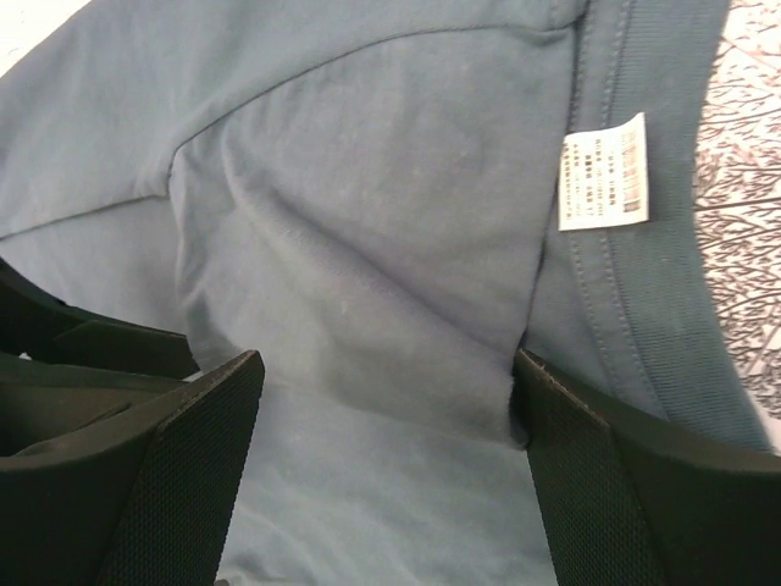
- Before grasping the white label, should you move the gripper right?
- Yep.
- Along the line the hand is pointing, how far ahead of the fingertips does the white label lie?
- 2.9 centimetres.
